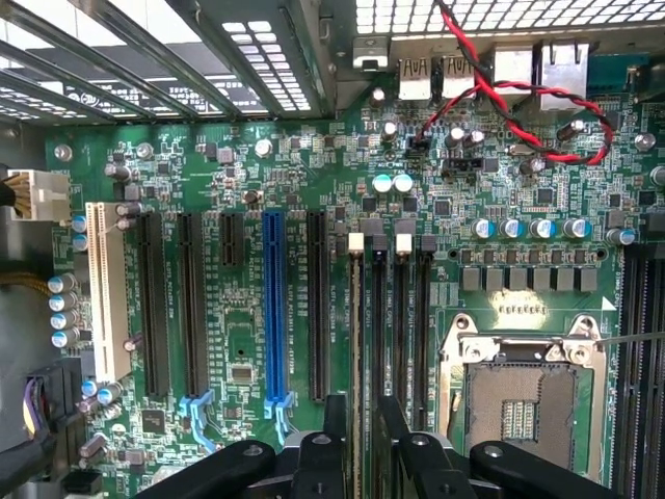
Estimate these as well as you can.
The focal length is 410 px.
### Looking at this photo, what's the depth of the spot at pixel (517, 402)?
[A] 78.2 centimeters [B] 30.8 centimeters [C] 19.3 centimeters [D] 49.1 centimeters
C

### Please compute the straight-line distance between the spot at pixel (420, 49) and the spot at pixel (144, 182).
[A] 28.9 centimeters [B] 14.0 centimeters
B

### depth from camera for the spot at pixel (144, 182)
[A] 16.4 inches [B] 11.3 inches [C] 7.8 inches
C

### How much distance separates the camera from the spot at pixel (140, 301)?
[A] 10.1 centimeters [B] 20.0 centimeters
B

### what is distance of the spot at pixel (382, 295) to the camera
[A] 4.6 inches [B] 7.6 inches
B

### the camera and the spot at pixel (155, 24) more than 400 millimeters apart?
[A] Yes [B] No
B

